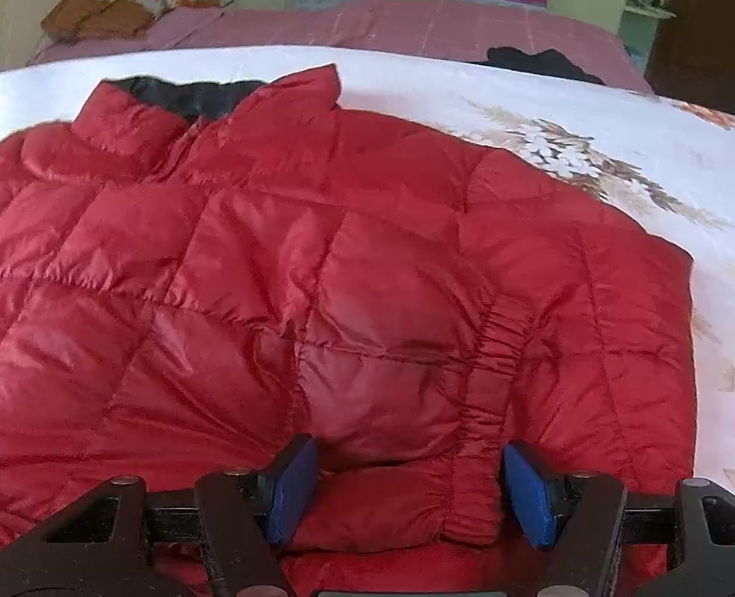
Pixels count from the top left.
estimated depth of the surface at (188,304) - 0.16m.
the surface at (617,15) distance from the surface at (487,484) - 2.36m.
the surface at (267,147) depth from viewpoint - 0.26m.
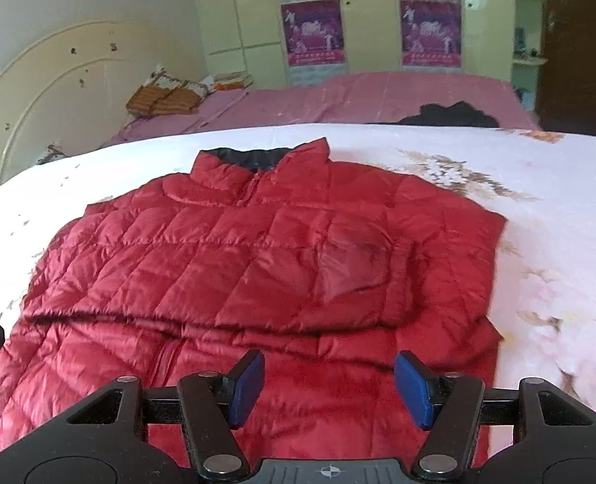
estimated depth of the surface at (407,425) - 0.18m.
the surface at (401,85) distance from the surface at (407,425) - 1.65m.
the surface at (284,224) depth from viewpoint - 0.33m.
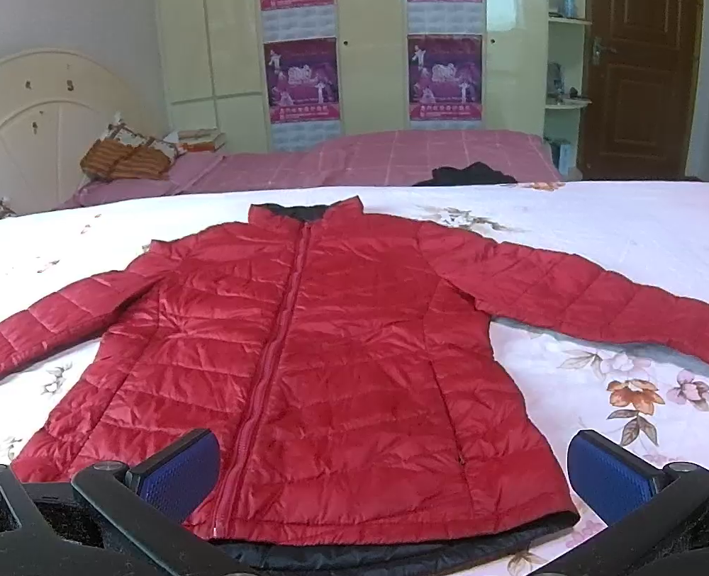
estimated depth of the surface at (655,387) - 0.43m.
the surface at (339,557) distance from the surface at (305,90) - 2.64m.
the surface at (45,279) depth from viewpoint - 0.74m.
